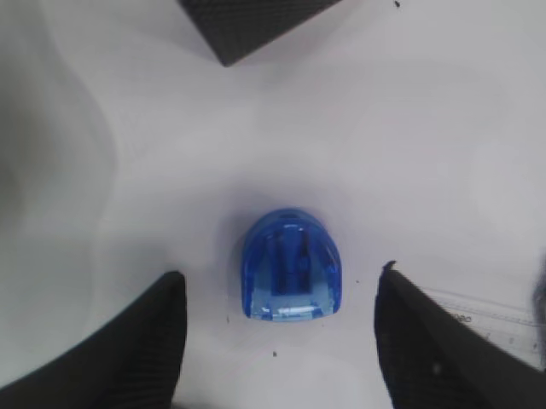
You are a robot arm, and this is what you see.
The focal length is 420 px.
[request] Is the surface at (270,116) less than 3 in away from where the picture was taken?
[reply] No
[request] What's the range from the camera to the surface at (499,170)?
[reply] 6.3 in
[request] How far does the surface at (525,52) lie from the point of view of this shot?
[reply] 6.0 in
